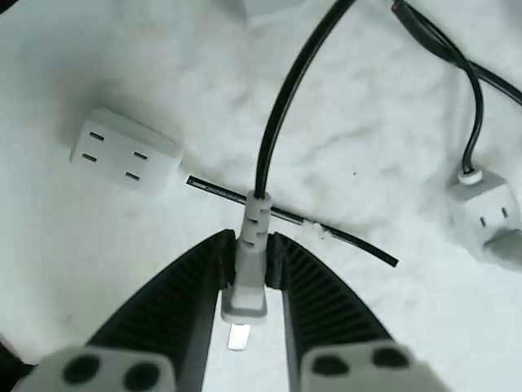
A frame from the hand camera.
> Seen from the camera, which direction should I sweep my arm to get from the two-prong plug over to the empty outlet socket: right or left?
Left.
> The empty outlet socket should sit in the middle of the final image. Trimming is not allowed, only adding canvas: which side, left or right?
Left.
